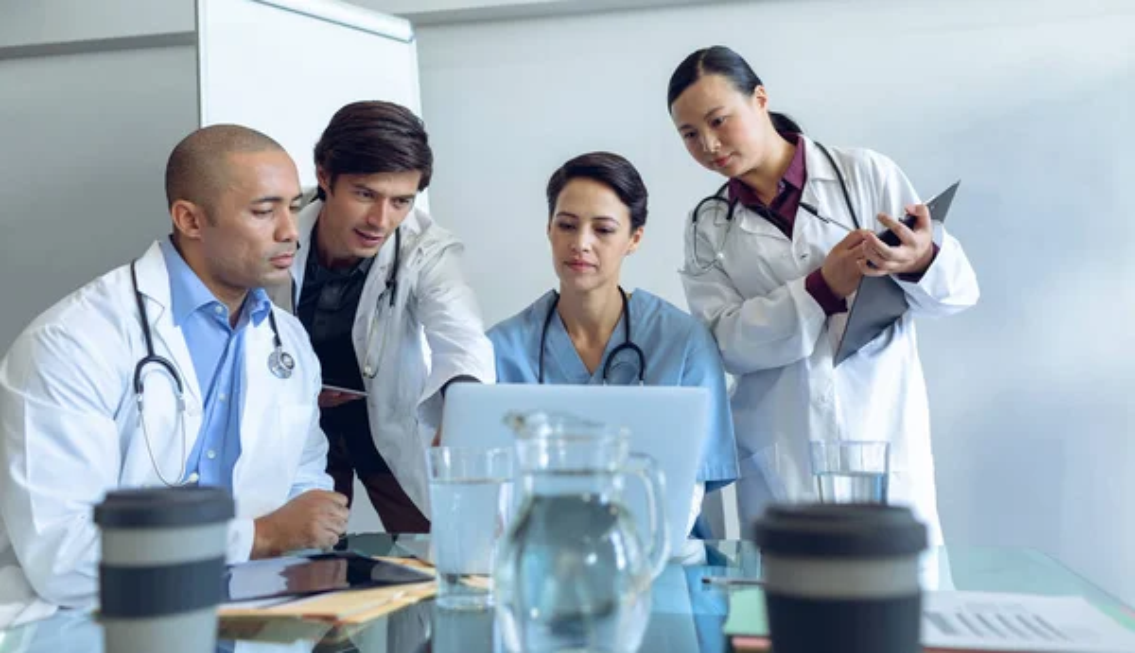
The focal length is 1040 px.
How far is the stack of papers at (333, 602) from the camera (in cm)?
98.9
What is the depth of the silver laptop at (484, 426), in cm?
125.3
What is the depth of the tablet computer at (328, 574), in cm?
117.2
